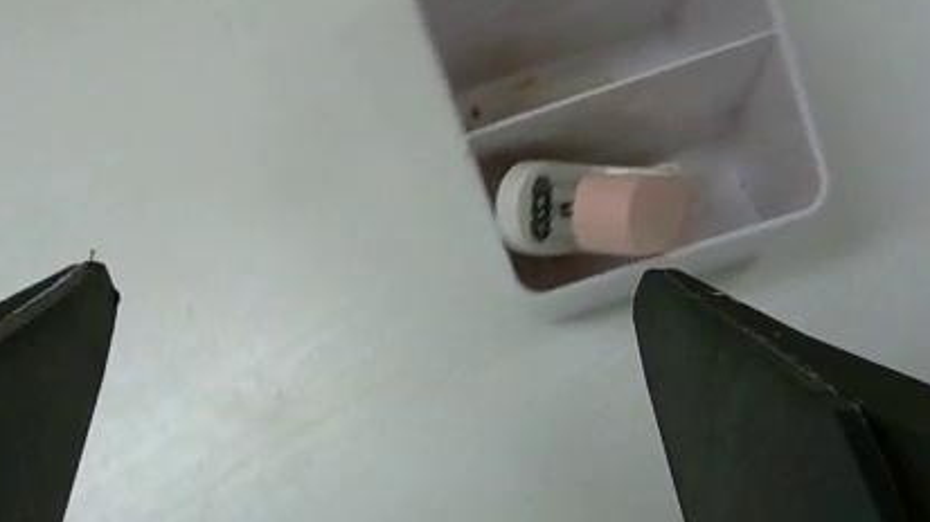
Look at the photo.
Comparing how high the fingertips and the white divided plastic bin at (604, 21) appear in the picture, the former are lower.
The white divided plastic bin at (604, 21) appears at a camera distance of 30.7 cm.
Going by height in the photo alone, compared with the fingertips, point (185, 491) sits lower.
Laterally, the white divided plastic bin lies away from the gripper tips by 8.1 cm to the right.
